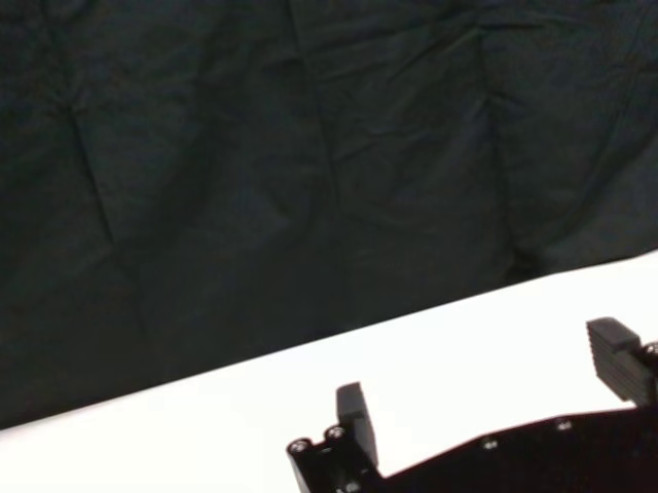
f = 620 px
1. i need the depth for the surface at (634, 67)
Measure in cm. Round it. Spell it out.
Fifty-eight centimetres
2. How far back from the lens is the surface at (28, 335)? Measure in cm. Round it. Spell it out.
Fifty-five centimetres
3. Depth reading at the surface at (419, 229)? Measure in cm. Round it. Spell it out.
Sixty centimetres
4. From the camera, how far is the surface at (175, 102)? Measure in cm. Round it. Spell it out.
Fifty-two centimetres
5. distance from camera to the surface at (475, 24)? Measure in cm. Round it. Spell it out.
Fifty-seven centimetres
6. For the surface at (105, 194) and the surface at (499, 205), which is farther from the camera?
The surface at (499, 205)
